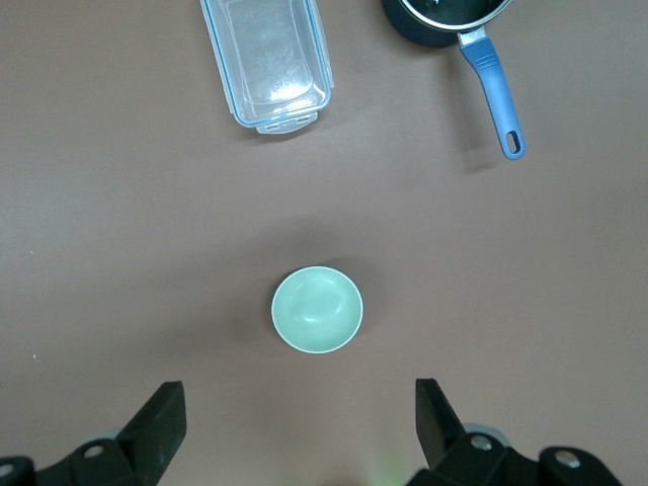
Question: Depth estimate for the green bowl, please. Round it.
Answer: about 62 centimeters

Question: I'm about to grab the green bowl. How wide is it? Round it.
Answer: about 14 centimeters

